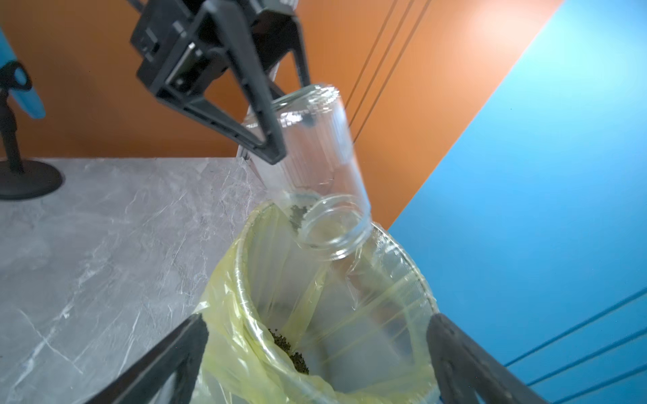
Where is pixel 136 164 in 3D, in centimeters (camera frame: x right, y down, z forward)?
(-50.2, -8.5, 63.2)

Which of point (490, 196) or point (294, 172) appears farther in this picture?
point (490, 196)

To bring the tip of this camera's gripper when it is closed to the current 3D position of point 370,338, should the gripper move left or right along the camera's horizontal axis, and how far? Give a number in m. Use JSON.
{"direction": "right", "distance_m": 0.079}

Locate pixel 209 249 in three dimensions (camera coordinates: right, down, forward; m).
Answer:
(-0.254, 0.115, 0.535)

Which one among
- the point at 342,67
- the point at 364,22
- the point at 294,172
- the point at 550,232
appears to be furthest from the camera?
the point at 342,67

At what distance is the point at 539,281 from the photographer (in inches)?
15.50

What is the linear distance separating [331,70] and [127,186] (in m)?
0.600

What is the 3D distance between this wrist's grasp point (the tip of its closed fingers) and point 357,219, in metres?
0.104

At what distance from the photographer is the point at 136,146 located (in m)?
0.666

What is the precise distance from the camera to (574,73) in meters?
0.340

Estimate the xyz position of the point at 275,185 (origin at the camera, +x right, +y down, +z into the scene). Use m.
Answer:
(-0.031, -0.008, 0.169)

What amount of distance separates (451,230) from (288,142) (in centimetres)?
45.6

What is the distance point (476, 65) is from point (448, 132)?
0.379 feet

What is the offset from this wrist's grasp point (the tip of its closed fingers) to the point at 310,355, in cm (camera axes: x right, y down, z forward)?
(-1.1, 21.3, 30.9)

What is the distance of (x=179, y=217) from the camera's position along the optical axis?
56.4 cm

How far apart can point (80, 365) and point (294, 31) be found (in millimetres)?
484

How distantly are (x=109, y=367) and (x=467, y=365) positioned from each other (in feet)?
1.525

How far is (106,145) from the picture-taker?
616mm

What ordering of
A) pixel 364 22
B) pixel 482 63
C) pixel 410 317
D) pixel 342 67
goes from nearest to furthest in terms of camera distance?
pixel 410 317 → pixel 482 63 → pixel 364 22 → pixel 342 67

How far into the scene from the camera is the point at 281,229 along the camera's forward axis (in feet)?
1.109

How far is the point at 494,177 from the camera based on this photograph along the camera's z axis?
0.419 metres

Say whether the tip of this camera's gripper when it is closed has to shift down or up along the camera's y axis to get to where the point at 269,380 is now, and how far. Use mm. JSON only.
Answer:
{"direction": "down", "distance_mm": 71}

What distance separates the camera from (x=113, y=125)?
602 millimetres

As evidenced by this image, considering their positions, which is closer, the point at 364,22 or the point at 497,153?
the point at 497,153

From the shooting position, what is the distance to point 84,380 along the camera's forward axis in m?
0.308

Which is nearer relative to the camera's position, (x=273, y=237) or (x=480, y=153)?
(x=273, y=237)

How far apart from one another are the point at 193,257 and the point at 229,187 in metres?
0.275
